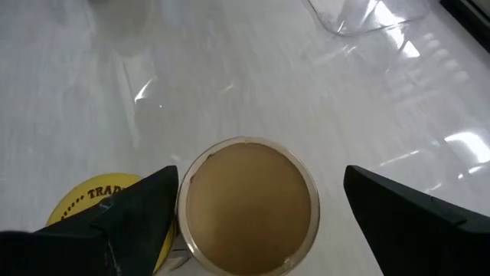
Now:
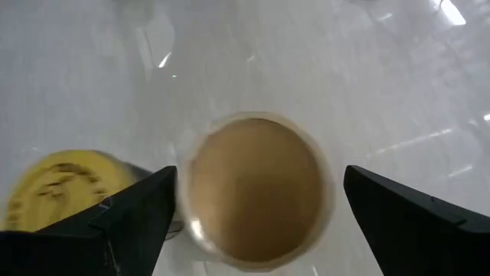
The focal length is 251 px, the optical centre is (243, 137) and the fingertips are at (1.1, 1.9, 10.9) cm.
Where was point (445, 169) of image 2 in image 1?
[420, 186]
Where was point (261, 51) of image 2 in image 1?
[248, 81]
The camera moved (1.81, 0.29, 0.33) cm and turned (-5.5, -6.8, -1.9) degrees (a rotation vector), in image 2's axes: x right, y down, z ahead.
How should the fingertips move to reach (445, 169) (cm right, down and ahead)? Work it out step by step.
Same point in image 1: (420, 186)
Lens distortion: small
Corrected for the turn = (420, 186) rotated by (5.5, 6.8, 1.9) degrees = (464, 172)
Shift in x = 464 - 445 = 19 px
Pixels from centre = 464 - 243 = 221 px
Depth = (focal length × move right - pixels from centre × move ahead) / shift = (251 × 1.81 - 221 × 0.33) / 19 = (454.31 - 72.93) / 19 = 381.38 / 19 = 20.1 cm
Right of the camera ≈ 16.5 cm
Down from the camera ≈ 2.6 cm
Offset = (right, down, depth) - fingertips = (16.5, 2.6, 20.1) - (1.1, 1.9, 10.9) = (15.4, 0.7, 9.2) cm
Would closing now pinch that exact spot? no
